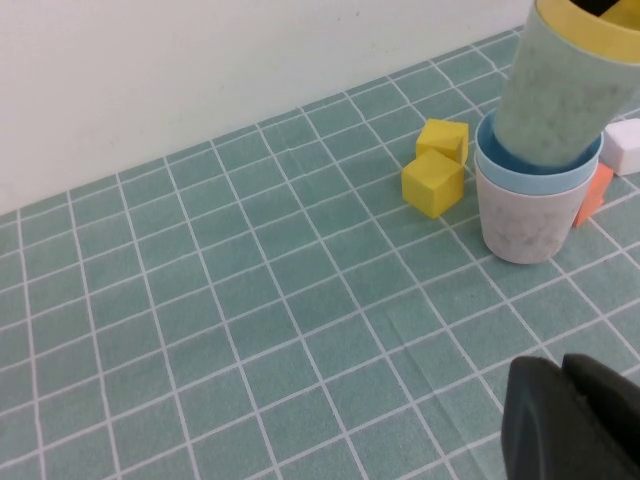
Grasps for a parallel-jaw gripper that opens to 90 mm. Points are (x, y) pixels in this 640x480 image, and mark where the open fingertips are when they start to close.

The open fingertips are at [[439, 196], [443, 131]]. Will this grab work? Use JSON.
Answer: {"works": false, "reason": "finger_hits_object"}

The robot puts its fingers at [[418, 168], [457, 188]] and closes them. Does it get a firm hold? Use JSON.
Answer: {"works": false, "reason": "too_narrow"}

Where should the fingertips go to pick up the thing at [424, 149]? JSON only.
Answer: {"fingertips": [[401, 159], [476, 198]]}

